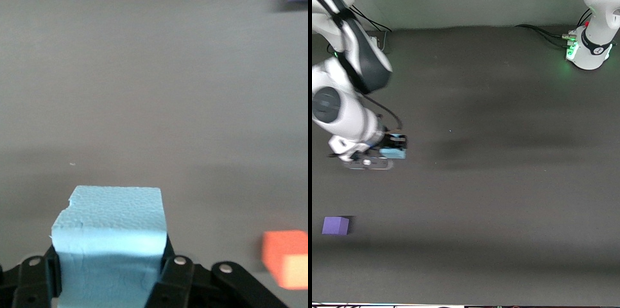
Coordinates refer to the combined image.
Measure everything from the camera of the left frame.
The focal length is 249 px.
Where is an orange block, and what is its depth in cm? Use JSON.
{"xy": [294, 258], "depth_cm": 37.2}
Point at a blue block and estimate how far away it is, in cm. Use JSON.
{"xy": [110, 247], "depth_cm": 12.0}
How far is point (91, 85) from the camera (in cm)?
37.0
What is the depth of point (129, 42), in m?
0.35
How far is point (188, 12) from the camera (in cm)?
33.6
